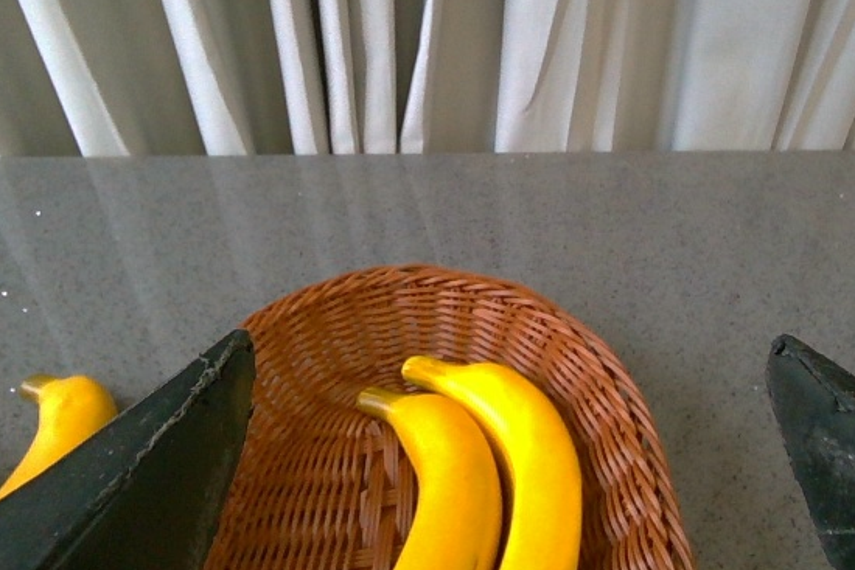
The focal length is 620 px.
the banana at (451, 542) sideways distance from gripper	Left 1.2 centimetres.
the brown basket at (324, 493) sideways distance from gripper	Left 7.7 centimetres.
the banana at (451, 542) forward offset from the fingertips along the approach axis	7.0 centimetres.
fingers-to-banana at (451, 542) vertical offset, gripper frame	Down 16.7 centimetres.
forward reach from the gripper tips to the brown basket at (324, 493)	12.0 centimetres.
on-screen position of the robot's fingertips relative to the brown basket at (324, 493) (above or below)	Above.
